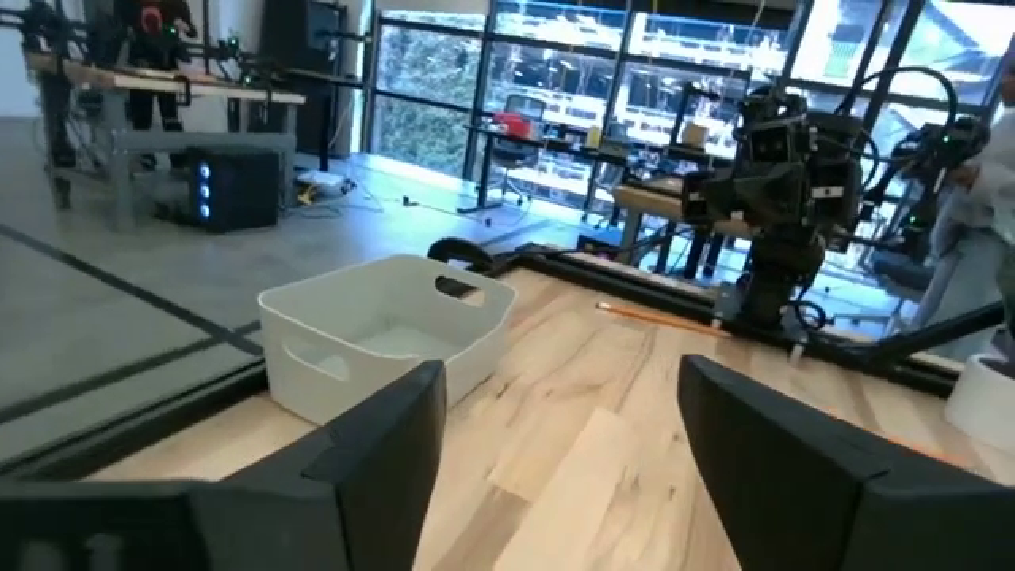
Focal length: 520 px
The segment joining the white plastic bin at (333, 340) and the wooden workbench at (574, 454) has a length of 20.1cm.
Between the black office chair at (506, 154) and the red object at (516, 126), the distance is 31.4cm.
